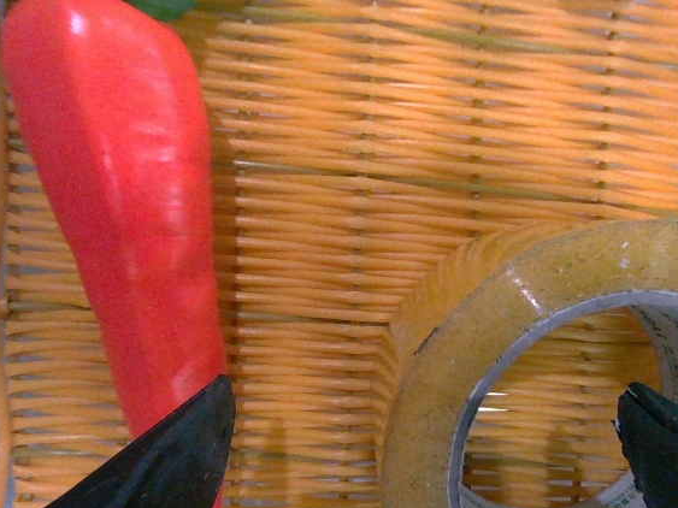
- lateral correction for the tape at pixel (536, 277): right
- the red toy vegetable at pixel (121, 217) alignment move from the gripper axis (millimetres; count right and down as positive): -67, -31
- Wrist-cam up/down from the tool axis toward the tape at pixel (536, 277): up
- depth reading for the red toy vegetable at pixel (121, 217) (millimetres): 107
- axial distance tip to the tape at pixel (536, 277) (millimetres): 6
